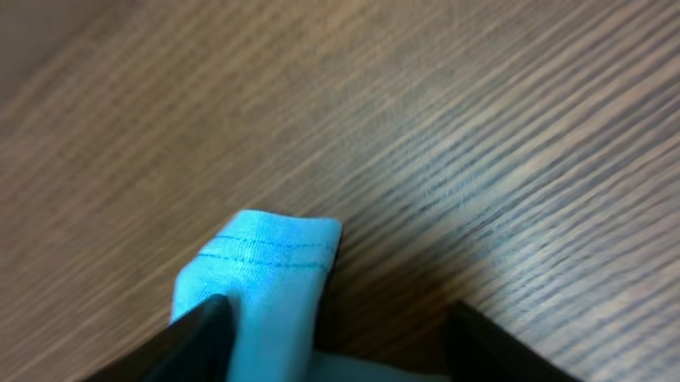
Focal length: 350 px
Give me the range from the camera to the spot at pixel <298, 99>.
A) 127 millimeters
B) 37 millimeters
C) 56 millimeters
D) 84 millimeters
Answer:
A)
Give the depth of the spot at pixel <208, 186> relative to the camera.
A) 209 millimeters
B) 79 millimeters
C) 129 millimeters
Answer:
C)
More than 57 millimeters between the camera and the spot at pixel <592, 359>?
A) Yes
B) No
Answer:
A)
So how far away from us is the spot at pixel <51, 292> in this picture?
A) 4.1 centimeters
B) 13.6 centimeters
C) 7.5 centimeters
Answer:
B)
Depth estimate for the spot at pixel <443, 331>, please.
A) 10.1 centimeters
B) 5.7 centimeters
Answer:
A)
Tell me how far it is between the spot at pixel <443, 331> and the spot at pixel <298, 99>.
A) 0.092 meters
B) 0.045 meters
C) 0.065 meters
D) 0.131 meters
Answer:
A)
